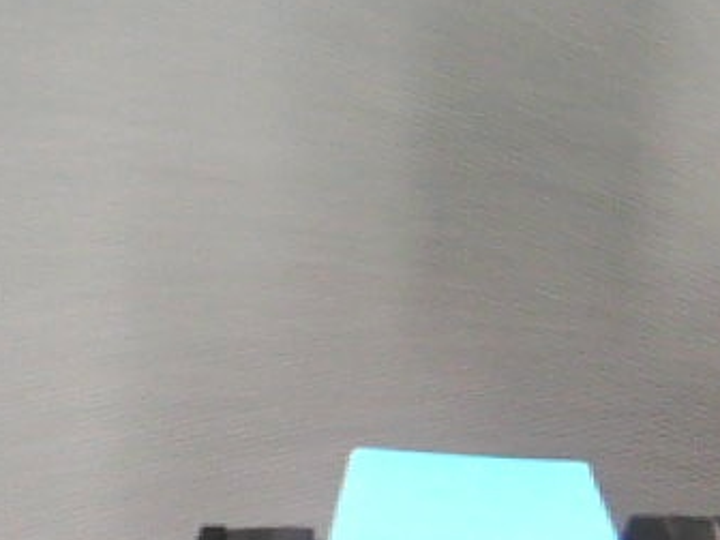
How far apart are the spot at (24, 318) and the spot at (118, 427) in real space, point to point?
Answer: My estimate is 33 mm.
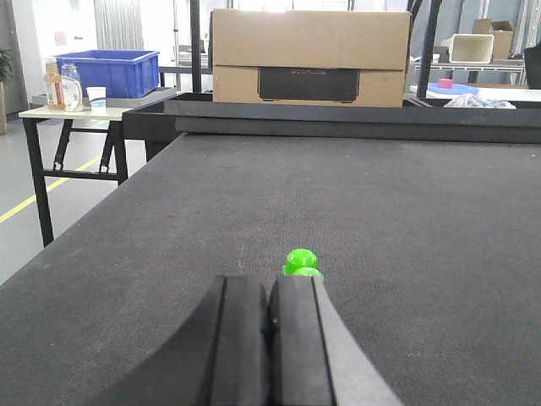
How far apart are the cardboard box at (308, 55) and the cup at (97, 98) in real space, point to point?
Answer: My estimate is 884 mm.
